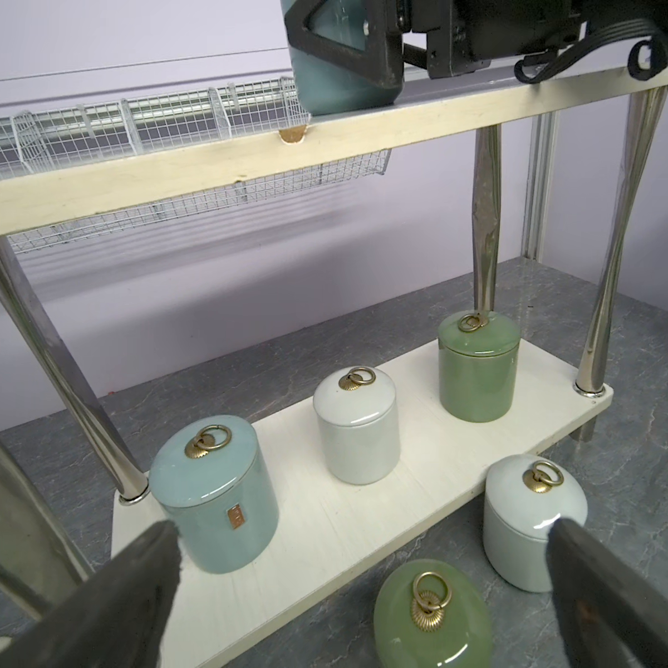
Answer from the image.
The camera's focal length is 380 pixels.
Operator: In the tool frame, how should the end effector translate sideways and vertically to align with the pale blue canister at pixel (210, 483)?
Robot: left by 0.101 m, down by 0.122 m
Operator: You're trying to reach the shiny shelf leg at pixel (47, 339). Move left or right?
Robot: left
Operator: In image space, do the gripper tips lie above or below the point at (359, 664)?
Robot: above
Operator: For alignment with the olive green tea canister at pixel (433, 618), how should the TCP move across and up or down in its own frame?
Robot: right by 0.049 m, down by 0.168 m
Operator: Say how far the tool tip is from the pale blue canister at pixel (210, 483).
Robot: 0.203 m
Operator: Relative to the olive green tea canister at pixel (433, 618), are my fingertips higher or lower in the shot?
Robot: higher
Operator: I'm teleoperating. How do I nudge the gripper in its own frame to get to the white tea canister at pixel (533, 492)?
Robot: right by 0.140 m, down by 0.151 m, forward by 0.146 m
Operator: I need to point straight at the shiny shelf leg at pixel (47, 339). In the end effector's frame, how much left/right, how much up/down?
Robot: left by 0.233 m, down by 0.046 m
